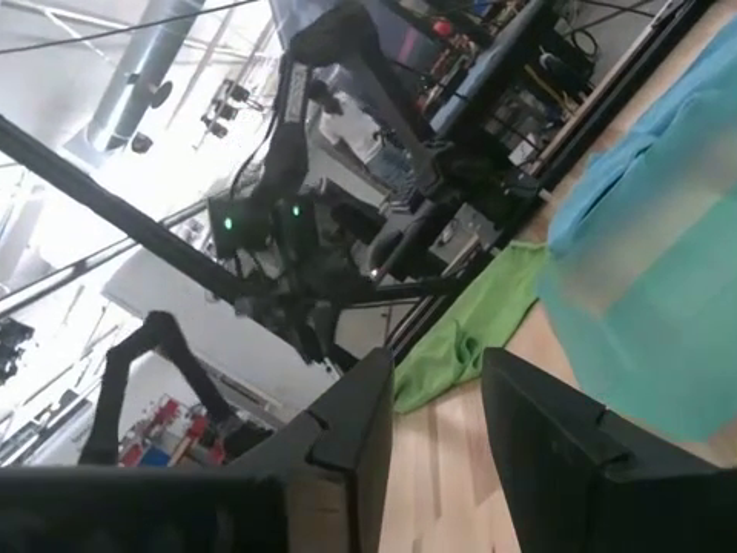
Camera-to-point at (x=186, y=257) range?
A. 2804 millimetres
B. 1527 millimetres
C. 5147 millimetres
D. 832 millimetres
D.
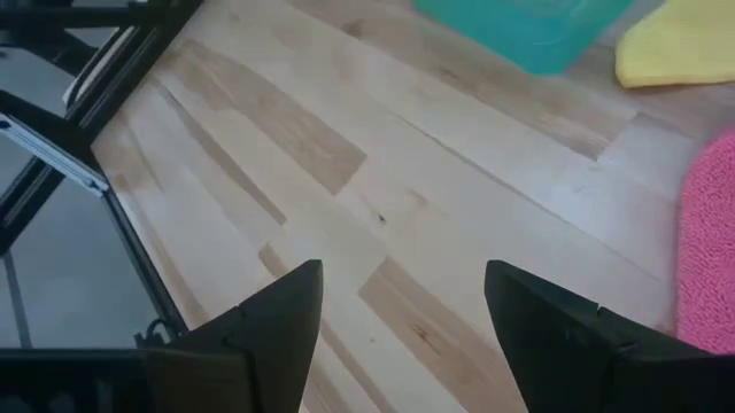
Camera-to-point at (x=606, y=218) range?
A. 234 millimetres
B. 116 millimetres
A.
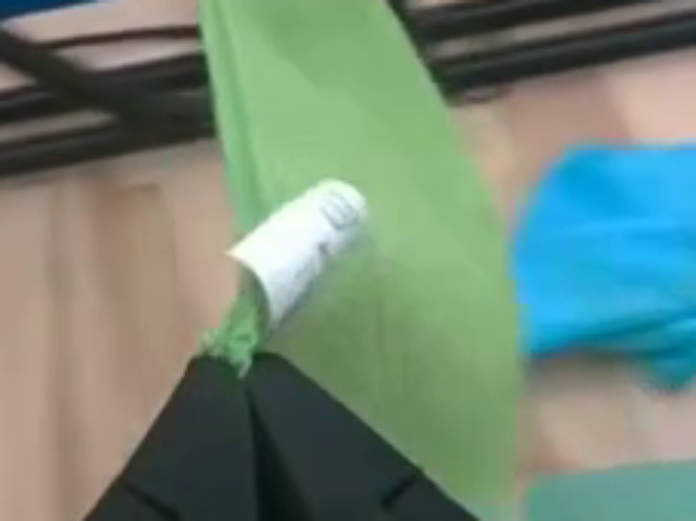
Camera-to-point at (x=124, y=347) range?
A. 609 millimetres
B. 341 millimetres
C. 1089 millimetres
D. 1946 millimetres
A.
